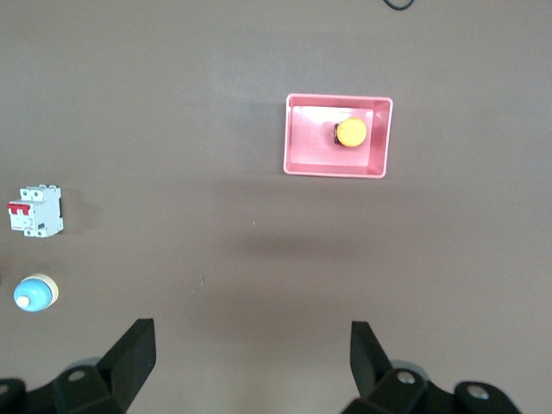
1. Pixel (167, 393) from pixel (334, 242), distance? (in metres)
0.439 m
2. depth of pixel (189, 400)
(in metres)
0.645 m
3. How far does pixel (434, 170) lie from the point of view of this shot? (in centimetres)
53.9 cm
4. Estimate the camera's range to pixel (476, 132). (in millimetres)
524 mm
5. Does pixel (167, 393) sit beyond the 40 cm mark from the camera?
yes
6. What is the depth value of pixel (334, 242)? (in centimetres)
56.9 cm
